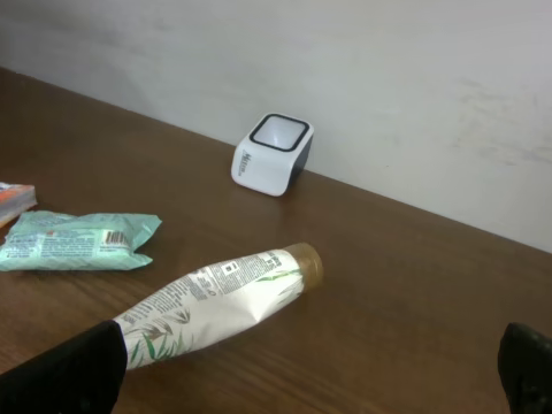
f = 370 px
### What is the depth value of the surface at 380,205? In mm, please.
592 mm

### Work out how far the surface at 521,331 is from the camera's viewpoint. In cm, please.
8.1 cm

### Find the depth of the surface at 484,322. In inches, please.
14.9 in

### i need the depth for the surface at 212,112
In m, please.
0.709 m

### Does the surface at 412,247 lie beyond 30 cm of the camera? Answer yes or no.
yes

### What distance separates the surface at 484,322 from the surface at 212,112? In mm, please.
561 mm

